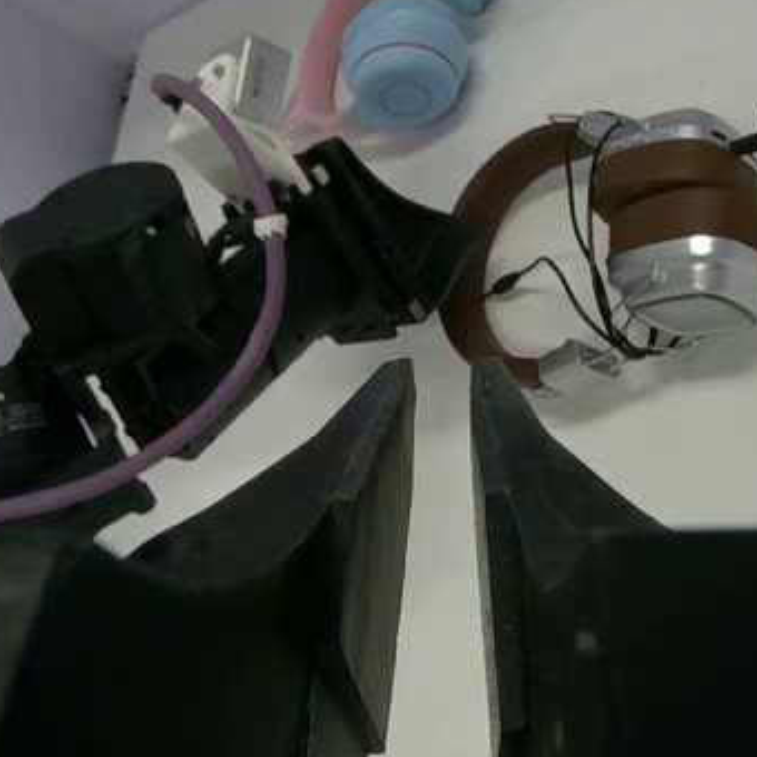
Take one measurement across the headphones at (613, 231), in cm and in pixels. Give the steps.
True size ≈ 13.1 cm
Endpoints: (604, 111), (623, 362)
Apparent size = √((623 - 604)² + (362 - 111)²) = 252 px
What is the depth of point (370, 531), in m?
0.091
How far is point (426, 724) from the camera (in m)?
0.436
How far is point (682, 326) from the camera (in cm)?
38.3
